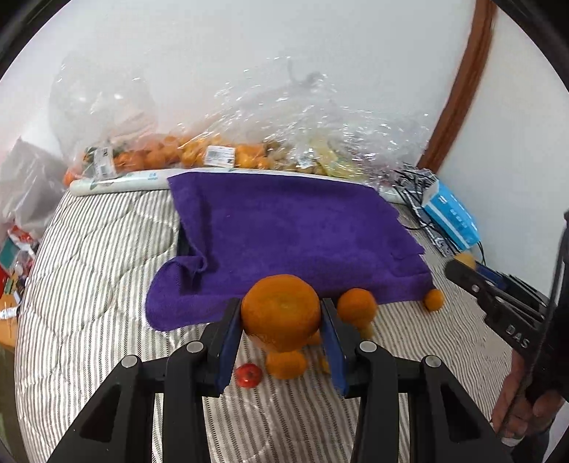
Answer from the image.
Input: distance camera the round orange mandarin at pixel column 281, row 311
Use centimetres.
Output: 9.6 cm
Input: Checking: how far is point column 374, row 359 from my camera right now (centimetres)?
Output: 6.4 cm
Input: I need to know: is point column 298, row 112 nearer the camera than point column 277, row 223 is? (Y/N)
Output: N
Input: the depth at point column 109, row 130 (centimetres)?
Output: 23.4 cm
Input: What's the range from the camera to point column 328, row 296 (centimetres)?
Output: 22.2 cm
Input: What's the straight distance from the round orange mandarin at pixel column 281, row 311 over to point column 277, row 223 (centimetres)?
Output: 23.0 cm
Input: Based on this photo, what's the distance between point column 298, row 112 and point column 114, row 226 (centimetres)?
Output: 37.8 cm
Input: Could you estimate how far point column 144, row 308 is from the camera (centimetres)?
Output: 19.6 cm
